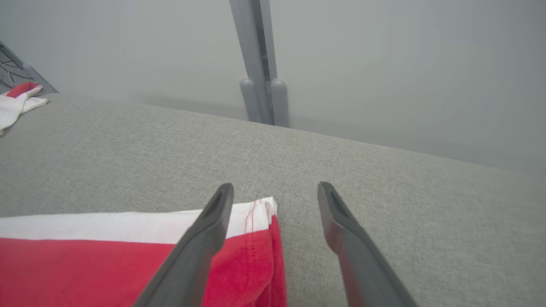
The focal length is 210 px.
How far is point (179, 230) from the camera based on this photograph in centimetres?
15.1

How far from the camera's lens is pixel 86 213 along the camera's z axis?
178 mm

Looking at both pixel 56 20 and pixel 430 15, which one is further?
pixel 56 20

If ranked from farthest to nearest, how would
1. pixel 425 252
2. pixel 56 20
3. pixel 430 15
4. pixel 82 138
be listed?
pixel 56 20, pixel 430 15, pixel 82 138, pixel 425 252

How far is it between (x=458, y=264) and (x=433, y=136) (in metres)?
0.384

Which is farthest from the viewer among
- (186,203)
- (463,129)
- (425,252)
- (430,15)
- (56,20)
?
(56,20)

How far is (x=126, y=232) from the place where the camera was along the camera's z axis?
14.9 cm

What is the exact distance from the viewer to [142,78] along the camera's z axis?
61.1 cm

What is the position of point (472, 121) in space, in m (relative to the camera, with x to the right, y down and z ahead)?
(0.378, -0.058, 0.385)

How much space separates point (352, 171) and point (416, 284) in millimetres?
97

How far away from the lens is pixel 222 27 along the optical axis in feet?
1.333

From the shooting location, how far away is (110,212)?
0.181 m

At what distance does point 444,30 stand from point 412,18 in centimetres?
5.0

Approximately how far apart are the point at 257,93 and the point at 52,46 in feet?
2.227

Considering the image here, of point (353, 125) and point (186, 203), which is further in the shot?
point (353, 125)

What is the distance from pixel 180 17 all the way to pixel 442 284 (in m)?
0.544

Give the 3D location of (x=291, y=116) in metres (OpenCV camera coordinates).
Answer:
(0.051, -0.094, 0.552)

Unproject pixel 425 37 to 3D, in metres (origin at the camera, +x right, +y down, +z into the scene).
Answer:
(0.232, -0.175, 0.311)

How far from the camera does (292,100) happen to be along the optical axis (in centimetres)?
50.6

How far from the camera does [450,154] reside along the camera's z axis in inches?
18.04

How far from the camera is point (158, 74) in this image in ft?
1.879

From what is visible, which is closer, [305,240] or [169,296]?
[169,296]

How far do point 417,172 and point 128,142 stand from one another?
1.020 feet
